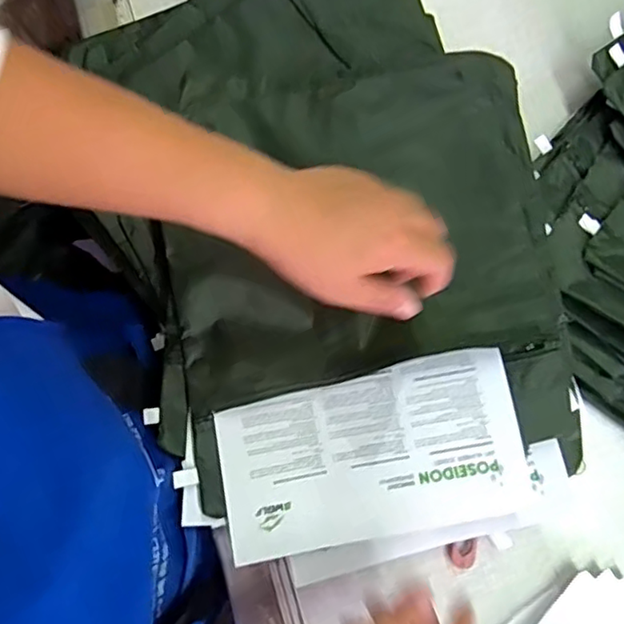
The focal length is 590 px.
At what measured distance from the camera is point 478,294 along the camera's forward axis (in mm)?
436

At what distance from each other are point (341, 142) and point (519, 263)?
0.16 metres

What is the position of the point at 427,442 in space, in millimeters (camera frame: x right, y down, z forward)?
(82, 91, 423)

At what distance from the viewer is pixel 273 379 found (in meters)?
0.42

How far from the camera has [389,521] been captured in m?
0.42

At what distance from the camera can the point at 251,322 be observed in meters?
0.43

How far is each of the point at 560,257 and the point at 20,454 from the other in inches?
15.93

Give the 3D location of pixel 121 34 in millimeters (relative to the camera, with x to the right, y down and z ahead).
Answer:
(-168, -244, 505)

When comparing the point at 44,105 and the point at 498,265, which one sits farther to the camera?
the point at 498,265

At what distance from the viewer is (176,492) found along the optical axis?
41.1cm

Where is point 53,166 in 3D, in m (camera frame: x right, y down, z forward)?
(-0.137, -0.078, 0.309)

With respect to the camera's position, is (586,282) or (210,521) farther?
(586,282)

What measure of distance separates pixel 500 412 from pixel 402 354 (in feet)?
0.27

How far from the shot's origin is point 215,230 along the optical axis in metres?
0.33

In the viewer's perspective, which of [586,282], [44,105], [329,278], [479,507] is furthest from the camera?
[586,282]

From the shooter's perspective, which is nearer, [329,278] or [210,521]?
[329,278]

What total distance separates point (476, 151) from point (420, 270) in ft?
0.48

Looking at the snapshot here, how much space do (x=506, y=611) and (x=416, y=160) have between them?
354mm

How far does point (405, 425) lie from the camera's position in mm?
427

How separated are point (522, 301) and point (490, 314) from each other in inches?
1.00

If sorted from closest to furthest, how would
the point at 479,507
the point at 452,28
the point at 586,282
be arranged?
the point at 479,507 < the point at 586,282 < the point at 452,28

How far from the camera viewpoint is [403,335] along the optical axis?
421 millimetres

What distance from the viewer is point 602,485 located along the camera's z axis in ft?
1.57
